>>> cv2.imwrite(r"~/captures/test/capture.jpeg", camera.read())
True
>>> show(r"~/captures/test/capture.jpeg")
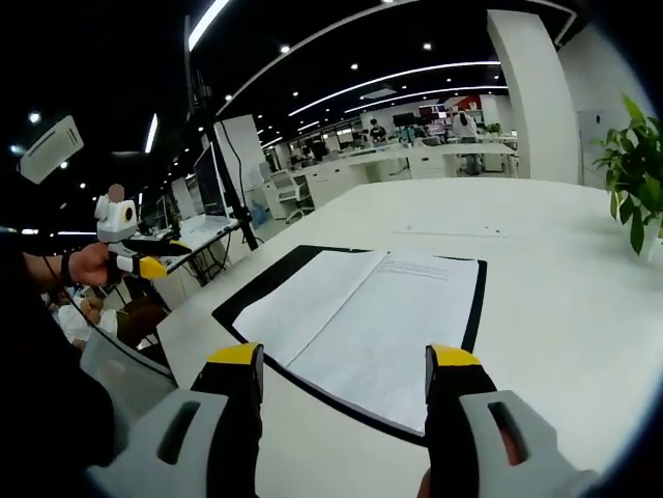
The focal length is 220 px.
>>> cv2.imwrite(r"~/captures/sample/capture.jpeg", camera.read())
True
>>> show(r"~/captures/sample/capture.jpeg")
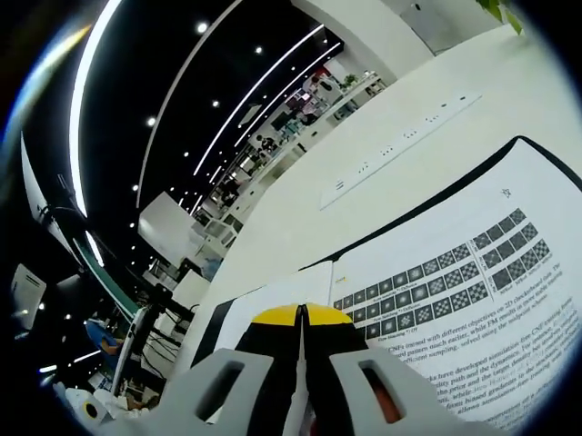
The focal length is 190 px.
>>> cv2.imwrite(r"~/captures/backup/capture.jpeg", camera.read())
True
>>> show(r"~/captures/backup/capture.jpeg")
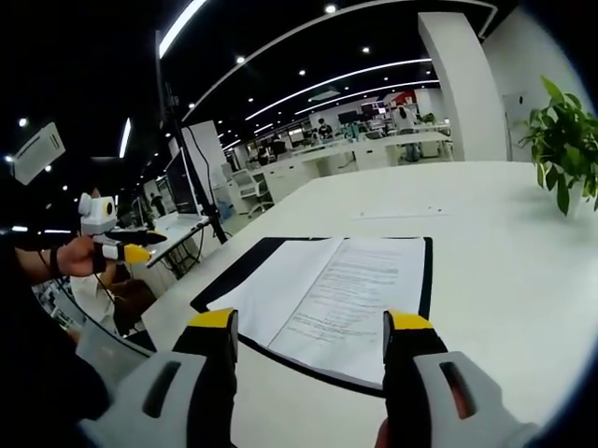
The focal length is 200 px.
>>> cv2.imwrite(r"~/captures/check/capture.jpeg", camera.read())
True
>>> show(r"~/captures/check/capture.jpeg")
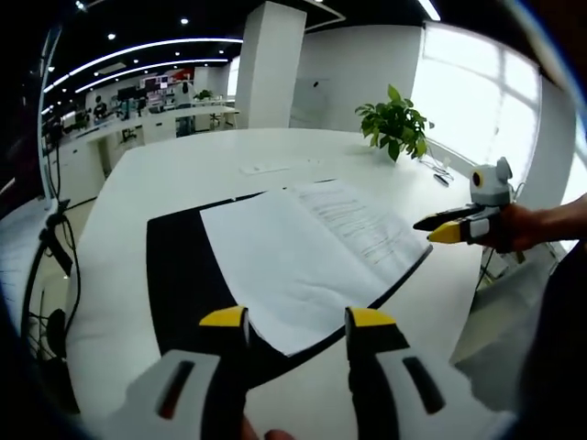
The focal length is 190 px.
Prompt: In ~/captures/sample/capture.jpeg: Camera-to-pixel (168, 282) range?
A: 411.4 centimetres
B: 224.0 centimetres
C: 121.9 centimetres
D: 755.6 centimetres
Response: A: 411.4 centimetres

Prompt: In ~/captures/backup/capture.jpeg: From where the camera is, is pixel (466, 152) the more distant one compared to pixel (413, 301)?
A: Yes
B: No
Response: A: Yes

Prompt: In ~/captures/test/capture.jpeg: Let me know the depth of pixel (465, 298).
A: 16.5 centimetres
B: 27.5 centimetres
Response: B: 27.5 centimetres

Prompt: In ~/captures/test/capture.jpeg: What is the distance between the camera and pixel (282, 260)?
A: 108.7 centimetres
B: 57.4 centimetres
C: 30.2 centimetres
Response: B: 57.4 centimetres

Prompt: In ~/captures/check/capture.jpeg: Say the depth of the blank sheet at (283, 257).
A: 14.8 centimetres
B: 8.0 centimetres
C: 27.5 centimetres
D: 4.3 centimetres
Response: C: 27.5 centimetres

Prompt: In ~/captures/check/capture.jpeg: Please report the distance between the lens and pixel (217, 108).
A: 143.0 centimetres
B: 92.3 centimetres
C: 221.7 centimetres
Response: C: 221.7 centimetres

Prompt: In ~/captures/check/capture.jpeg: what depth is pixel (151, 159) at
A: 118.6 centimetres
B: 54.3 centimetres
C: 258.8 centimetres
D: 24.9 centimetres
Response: B: 54.3 centimetres

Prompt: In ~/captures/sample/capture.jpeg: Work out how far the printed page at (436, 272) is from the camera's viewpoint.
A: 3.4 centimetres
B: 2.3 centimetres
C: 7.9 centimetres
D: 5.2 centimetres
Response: C: 7.9 centimetres

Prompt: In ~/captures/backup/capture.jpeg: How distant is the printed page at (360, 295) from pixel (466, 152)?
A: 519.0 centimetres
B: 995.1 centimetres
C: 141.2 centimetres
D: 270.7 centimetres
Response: D: 270.7 centimetres

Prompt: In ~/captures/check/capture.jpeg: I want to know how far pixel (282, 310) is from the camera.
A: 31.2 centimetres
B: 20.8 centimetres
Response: B: 20.8 centimetres

